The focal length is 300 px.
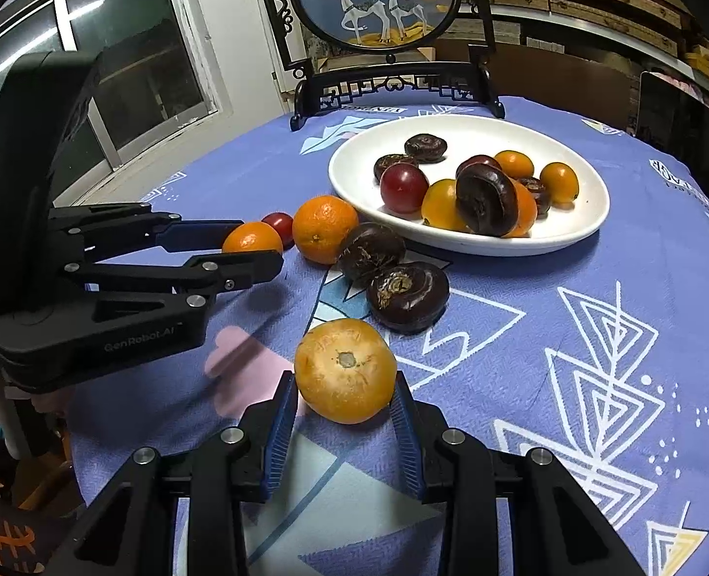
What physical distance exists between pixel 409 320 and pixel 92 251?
17.2 centimetres

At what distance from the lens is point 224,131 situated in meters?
1.21

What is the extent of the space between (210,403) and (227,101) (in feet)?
4.86

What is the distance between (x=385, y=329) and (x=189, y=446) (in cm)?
12.8

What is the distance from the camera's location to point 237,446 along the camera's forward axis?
0.07 metres

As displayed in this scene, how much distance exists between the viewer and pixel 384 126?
31.3 centimetres

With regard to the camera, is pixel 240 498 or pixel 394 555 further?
pixel 394 555

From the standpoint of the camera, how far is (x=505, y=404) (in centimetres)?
12.4

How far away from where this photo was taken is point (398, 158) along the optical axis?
9.84 inches

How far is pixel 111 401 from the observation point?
5.87 inches

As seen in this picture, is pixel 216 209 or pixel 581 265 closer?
pixel 581 265

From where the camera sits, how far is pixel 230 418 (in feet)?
0.46

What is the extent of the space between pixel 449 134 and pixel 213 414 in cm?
36.3

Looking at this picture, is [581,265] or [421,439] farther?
[581,265]

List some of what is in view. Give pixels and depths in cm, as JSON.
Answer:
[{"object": "yellow-brown fruit", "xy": [344, 370], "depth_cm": 10.7}]

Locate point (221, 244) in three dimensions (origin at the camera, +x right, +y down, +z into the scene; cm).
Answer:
(-8.2, -2.8, 17.3)

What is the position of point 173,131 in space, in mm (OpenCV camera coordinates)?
(-821, -739, 1074)

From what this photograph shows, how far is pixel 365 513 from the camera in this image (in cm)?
10.0
